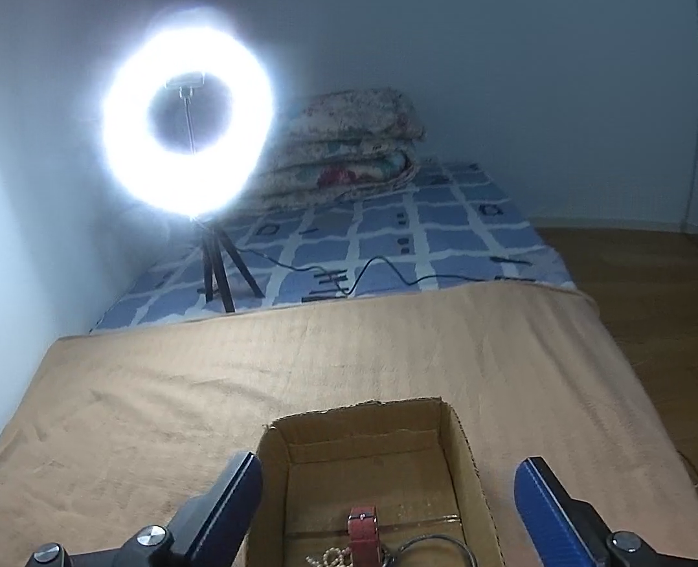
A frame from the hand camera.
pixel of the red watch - (x=364, y=538)
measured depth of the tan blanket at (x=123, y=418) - 0.461 m
